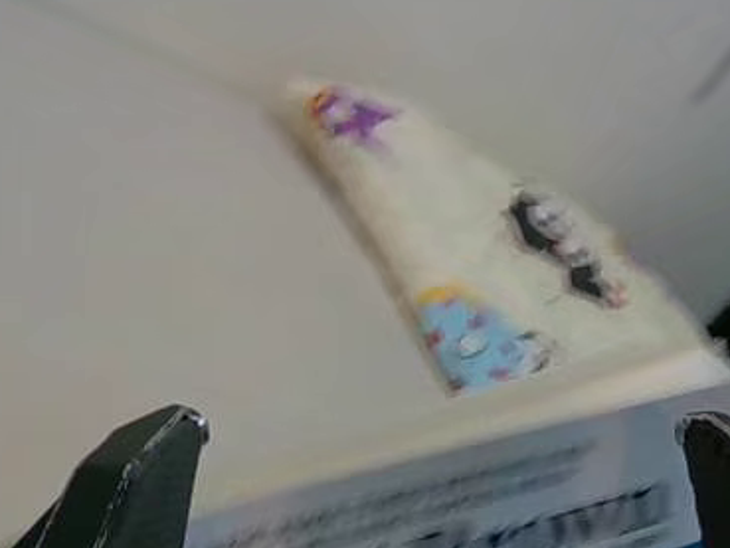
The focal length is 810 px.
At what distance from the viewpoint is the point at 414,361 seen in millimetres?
650

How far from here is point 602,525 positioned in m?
0.160

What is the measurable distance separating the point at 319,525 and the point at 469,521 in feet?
0.101

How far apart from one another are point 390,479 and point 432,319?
55.3 cm

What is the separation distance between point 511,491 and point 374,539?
3.0 cm

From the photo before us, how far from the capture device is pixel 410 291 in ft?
2.389

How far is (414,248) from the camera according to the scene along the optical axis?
30.13 inches

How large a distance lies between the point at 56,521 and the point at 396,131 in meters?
0.863

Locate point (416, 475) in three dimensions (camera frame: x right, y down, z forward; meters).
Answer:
(0.010, 0.039, 0.153)

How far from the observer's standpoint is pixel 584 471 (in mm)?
160

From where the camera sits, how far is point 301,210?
775 millimetres

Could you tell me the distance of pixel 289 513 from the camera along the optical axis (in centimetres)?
14.4

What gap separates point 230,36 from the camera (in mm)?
903

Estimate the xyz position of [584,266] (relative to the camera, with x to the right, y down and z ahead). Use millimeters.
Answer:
(286, -10, 1037)

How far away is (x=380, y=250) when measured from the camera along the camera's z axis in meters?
0.769

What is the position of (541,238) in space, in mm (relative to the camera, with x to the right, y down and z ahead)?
(224, -44, 1017)
